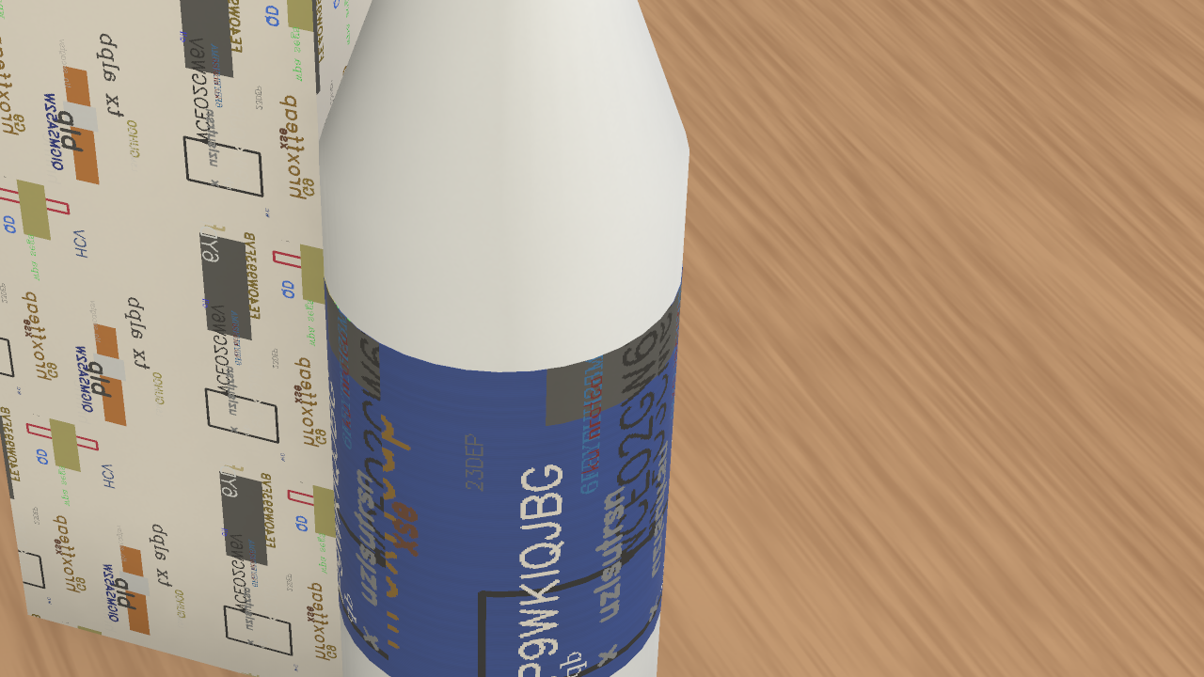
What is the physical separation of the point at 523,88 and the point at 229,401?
111 mm

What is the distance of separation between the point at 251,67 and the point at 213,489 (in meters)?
0.097

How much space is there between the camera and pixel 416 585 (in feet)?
1.378

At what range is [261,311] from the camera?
17.04 inches

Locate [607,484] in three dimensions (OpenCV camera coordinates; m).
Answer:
(0.001, 0.024, 0.410)

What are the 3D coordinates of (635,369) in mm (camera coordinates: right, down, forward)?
(5, 5, 400)

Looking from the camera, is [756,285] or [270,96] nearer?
[270,96]

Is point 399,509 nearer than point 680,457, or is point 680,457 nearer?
point 399,509

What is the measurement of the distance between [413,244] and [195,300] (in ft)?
0.245

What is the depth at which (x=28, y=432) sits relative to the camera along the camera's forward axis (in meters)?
0.471

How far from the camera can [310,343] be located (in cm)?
43.3

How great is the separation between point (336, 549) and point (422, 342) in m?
0.087

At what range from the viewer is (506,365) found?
387 millimetres

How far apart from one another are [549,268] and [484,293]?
0.011 m

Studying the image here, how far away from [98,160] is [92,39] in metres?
0.025

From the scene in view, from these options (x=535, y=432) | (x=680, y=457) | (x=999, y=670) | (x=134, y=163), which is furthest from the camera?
(x=680, y=457)

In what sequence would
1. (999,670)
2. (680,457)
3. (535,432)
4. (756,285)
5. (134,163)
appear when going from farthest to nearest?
(756,285) → (680,457) → (999,670) → (134,163) → (535,432)

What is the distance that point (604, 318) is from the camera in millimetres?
388

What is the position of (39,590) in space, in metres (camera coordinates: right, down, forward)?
(-0.114, 0.051, 0.498)

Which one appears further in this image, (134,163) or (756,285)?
(756,285)

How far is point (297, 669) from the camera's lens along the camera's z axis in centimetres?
48.5

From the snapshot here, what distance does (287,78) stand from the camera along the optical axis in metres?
0.401

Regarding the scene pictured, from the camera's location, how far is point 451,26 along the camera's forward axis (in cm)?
36.4
